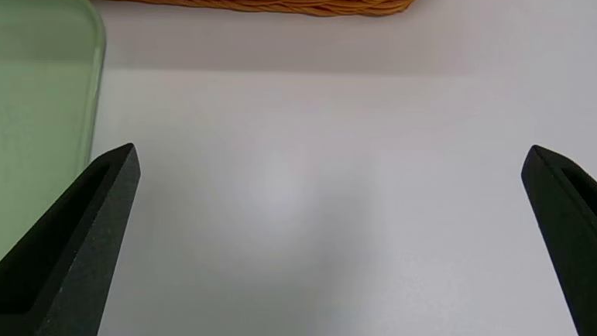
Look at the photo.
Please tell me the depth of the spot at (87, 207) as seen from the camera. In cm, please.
10.1 cm
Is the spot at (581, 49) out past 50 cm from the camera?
No
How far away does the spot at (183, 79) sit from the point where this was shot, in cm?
28.2 cm
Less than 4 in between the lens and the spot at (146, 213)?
No
